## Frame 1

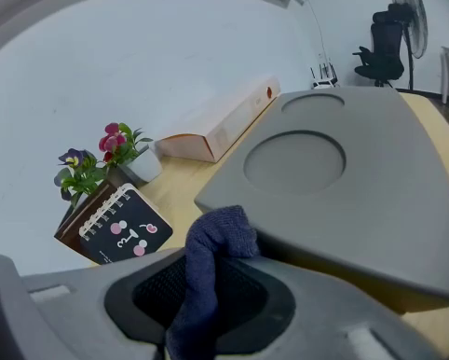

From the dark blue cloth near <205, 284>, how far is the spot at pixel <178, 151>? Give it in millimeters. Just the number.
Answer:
277
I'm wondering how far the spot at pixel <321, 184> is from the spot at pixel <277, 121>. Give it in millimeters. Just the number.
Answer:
104
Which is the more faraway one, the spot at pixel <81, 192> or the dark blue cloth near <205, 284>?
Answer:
spot at pixel <81, 192>
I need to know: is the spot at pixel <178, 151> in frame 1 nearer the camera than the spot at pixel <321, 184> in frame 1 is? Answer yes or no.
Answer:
No
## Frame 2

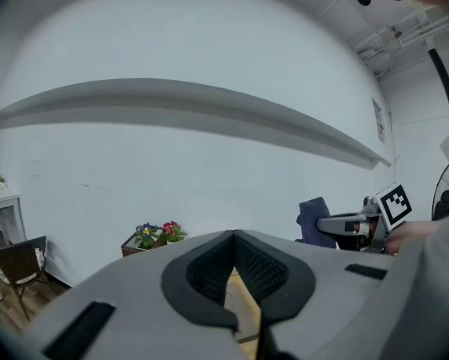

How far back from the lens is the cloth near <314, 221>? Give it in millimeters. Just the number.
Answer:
233
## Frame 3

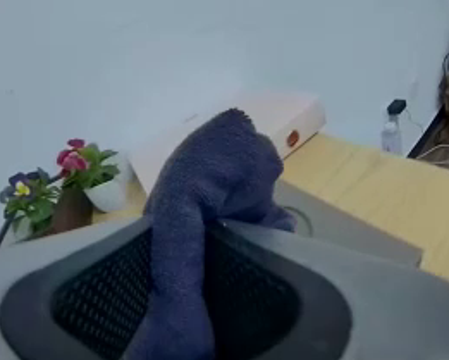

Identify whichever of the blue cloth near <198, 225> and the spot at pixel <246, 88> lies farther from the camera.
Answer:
spot at pixel <246, 88>
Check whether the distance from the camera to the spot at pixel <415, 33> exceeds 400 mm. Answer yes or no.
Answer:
Yes
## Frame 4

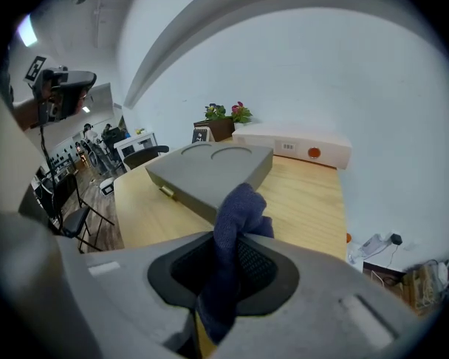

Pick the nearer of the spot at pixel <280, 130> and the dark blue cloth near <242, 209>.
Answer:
dark blue cloth near <242, 209>
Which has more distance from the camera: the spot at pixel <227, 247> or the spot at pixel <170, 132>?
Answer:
spot at pixel <170, 132>
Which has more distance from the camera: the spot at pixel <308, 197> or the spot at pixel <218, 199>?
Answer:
spot at pixel <308, 197>
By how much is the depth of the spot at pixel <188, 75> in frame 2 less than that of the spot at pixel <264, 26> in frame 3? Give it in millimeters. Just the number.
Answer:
178
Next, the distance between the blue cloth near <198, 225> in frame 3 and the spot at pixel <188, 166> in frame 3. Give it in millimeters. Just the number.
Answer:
23
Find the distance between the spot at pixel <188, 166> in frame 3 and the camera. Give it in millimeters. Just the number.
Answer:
102
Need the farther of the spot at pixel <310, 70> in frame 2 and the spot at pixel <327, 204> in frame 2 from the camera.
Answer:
spot at pixel <327, 204> in frame 2
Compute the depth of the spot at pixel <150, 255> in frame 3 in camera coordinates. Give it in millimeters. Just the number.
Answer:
104
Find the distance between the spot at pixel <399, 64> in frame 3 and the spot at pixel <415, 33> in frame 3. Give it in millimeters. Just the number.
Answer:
228
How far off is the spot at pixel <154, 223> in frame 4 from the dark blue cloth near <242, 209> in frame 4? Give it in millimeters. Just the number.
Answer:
154
